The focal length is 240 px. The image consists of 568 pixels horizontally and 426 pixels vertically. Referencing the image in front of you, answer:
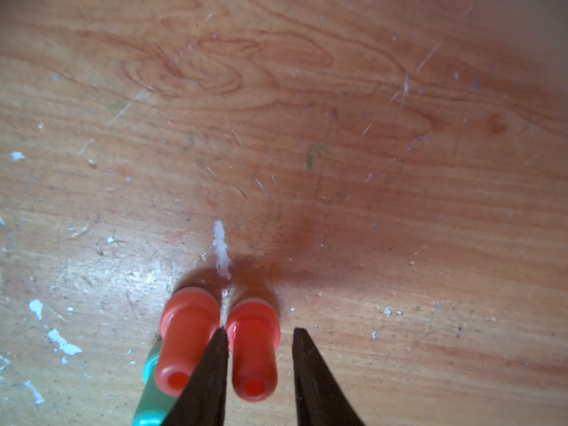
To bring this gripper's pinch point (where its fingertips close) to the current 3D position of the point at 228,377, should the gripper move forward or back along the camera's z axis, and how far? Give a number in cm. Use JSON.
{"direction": "forward", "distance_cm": 3.0}

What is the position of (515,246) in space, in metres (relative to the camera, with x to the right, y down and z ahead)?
(0.118, 0.016, 0.135)

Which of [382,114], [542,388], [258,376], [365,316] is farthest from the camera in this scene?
[542,388]

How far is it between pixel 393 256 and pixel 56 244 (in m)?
0.157

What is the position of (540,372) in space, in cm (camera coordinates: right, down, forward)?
(15.1, 8.8, 16.0)

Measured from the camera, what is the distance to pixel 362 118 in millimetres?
106

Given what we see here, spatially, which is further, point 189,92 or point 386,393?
point 386,393

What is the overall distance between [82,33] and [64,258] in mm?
87

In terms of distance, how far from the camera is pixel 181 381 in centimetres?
8.1

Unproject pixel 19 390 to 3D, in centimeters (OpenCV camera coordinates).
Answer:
(-13.5, 8.5, 11.1)

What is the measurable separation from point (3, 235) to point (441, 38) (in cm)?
20.2

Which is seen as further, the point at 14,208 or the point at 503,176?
the point at 503,176

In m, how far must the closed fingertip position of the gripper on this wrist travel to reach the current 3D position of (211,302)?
0.028

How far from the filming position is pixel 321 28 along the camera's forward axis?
0.095 m

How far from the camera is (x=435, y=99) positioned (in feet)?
0.358

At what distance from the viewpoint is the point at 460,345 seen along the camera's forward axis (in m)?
0.146

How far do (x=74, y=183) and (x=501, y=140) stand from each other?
19.0 cm

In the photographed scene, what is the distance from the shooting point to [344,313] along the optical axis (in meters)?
0.129

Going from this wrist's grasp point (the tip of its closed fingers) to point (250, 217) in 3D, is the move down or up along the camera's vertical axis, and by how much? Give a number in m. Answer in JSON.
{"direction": "up", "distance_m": 0.047}

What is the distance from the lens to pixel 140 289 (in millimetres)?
108

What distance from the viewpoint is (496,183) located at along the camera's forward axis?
124mm

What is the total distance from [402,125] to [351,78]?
3.0 cm

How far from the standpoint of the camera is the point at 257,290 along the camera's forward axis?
0.118 m

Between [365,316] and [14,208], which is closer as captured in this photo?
[14,208]

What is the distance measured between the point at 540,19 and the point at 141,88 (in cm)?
16.6

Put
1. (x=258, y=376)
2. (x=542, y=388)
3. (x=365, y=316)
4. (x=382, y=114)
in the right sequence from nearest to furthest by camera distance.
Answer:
(x=258, y=376)
(x=382, y=114)
(x=365, y=316)
(x=542, y=388)

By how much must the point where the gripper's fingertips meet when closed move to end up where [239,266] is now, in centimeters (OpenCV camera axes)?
(-1.3, -2.5, 1.7)
